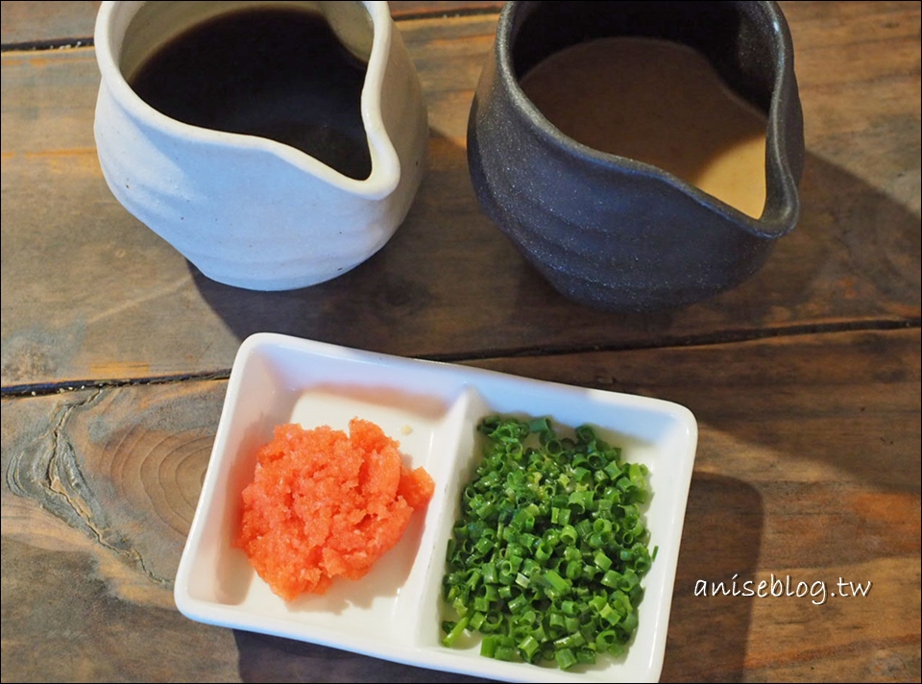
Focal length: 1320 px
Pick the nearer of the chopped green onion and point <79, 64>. The chopped green onion.
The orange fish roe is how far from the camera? 27cm.
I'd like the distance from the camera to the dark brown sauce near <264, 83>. 28cm.
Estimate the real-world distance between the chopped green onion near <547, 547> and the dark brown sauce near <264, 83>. 12cm.
